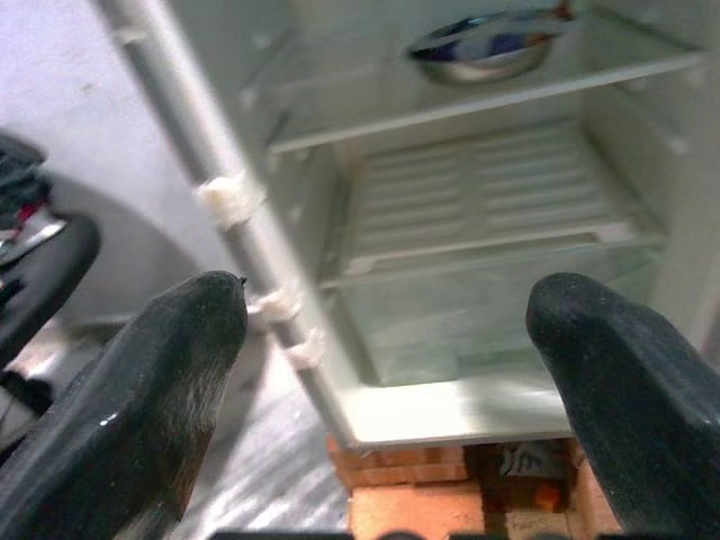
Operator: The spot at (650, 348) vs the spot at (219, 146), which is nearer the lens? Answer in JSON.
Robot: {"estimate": "spot at (650, 348)"}
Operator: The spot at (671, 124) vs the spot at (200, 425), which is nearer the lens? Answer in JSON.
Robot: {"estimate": "spot at (200, 425)"}
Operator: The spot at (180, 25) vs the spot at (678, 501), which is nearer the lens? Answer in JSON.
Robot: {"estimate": "spot at (678, 501)"}
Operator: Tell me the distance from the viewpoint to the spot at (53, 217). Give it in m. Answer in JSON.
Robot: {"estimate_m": 0.844}
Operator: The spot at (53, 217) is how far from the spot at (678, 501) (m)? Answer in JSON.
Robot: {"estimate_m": 1.000}
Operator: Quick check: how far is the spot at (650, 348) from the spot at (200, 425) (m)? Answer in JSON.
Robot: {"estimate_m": 0.074}
